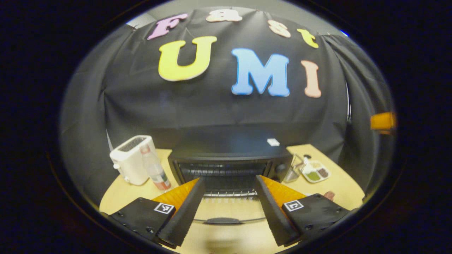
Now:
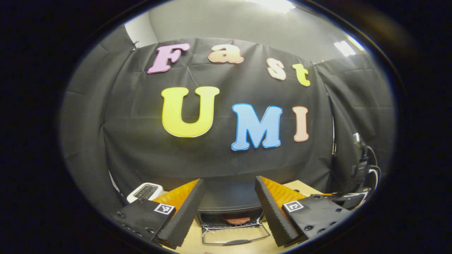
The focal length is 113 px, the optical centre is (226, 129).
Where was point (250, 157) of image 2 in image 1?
[254, 105]
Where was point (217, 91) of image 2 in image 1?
[214, 39]
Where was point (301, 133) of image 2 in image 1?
[312, 88]
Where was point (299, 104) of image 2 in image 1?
[308, 59]
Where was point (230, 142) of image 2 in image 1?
[230, 85]
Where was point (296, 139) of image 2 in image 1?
[307, 93]
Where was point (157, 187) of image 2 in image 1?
[146, 137]
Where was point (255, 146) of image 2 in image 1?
[260, 91]
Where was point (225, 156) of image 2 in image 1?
[224, 101]
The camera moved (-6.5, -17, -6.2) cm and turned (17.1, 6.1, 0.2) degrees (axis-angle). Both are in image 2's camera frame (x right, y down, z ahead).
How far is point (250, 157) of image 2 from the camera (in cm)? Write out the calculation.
Same point in image 1: (254, 105)
Lens distortion: too large to triangulate
Estimated depth ≈ 66.7 cm
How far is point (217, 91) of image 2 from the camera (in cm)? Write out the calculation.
Same point in image 1: (214, 39)
Lens distortion: too large to triangulate
Estimated depth ≈ 65.2 cm
